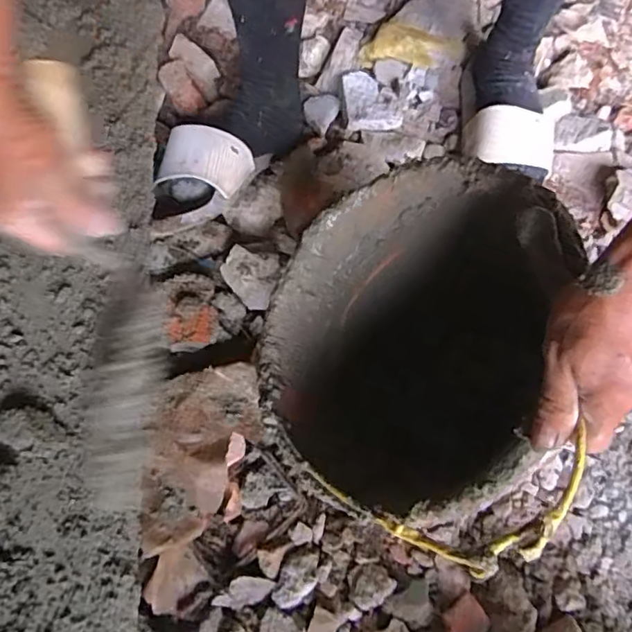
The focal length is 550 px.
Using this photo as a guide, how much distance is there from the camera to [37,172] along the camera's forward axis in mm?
345

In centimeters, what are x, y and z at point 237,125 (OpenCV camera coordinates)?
(-9.3, -22.6, 64.9)

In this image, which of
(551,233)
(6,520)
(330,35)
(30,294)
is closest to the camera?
(551,233)

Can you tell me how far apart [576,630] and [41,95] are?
2.097ft

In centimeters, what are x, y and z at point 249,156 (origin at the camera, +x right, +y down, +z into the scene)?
(-8.0, -18.9, 65.1)

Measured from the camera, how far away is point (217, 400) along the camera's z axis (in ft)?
1.894

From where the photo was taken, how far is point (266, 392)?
466mm

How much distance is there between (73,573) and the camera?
48.6 cm

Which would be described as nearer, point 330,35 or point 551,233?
point 551,233

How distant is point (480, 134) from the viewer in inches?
27.19

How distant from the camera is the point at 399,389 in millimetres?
561

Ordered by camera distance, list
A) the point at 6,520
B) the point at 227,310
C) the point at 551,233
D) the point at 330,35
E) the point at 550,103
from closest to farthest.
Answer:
1. the point at 551,233
2. the point at 6,520
3. the point at 227,310
4. the point at 550,103
5. the point at 330,35

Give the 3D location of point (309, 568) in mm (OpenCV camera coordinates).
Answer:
(-6, 247, 534)

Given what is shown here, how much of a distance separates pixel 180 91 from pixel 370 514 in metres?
0.594

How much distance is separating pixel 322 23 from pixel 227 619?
31.81 inches

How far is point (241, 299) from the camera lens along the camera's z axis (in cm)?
65.8

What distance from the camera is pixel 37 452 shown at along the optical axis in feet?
1.668

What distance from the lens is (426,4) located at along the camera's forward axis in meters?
0.832

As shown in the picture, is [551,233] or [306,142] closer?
[551,233]

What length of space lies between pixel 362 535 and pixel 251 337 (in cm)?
25.1

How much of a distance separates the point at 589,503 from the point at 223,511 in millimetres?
379

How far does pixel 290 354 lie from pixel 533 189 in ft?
0.813

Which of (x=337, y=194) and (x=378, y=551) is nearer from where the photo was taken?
(x=378, y=551)
